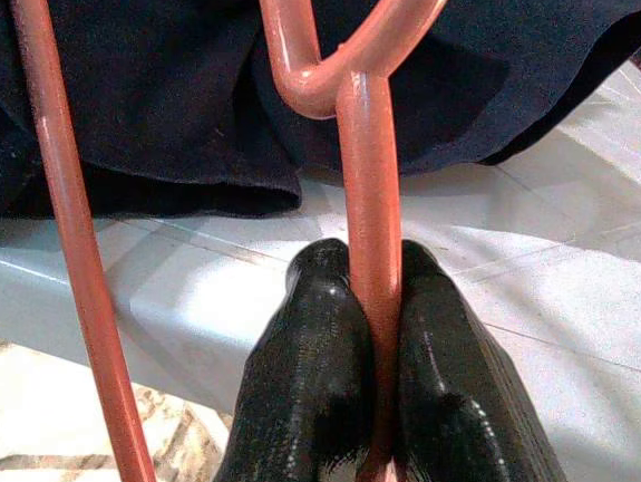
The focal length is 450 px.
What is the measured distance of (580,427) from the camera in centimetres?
9.9

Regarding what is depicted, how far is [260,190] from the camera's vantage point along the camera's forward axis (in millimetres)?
152

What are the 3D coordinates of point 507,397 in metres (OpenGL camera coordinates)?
(0.024, -0.020, -0.058)

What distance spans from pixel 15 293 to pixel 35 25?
0.220 ft

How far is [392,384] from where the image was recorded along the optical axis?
6.9 cm

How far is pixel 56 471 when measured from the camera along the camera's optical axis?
0.719 meters

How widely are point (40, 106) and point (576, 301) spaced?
0.490 feet

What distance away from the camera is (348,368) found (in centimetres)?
6.1

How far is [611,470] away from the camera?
3.88 inches

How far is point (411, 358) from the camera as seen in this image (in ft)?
0.205

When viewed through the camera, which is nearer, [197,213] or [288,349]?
[288,349]

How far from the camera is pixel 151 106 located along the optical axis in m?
0.126

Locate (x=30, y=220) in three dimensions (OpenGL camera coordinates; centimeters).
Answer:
(-8.1, 0.6, -12.8)

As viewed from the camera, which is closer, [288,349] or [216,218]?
[288,349]

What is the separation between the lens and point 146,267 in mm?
124

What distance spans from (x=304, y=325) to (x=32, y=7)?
0.099 m

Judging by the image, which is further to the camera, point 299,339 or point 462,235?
point 462,235

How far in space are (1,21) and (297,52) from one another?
75mm

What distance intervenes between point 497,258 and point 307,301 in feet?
0.317

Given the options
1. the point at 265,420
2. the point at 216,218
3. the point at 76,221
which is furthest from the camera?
the point at 216,218

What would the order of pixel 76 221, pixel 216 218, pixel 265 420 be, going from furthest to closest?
pixel 216 218 > pixel 76 221 > pixel 265 420

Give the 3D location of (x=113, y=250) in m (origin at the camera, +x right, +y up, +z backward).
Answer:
(-0.058, -0.003, -0.126)

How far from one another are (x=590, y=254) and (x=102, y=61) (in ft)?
0.520
